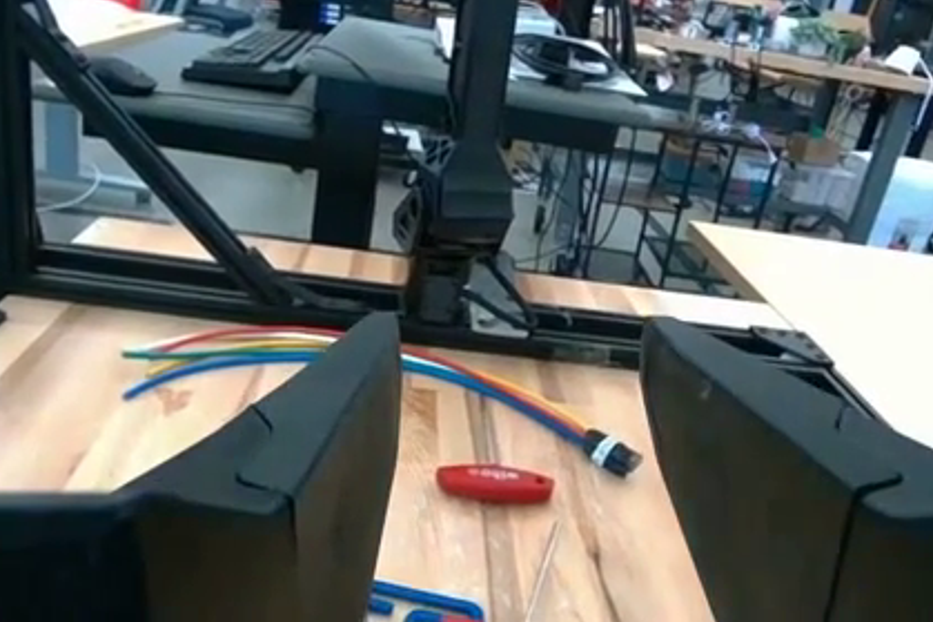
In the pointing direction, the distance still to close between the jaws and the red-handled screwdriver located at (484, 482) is 11.1 in.
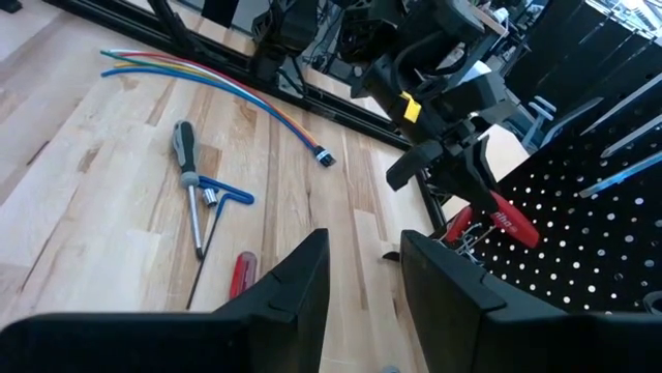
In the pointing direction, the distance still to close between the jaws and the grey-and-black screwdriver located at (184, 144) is 12.8 in.
